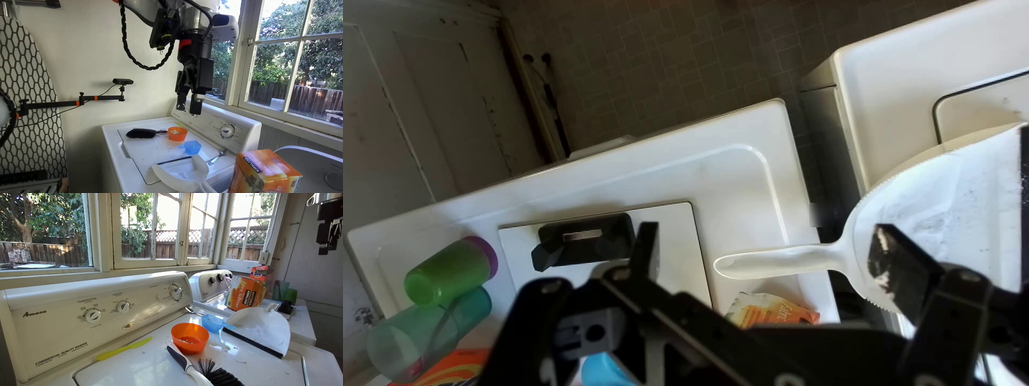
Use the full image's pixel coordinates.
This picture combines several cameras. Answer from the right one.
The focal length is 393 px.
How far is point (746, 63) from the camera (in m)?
1.335
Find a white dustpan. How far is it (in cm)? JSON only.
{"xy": [948, 215], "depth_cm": 43.9}
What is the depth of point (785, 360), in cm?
7.5
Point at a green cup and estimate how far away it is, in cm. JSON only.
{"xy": [450, 271], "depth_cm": 54.7}
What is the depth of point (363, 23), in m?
1.033
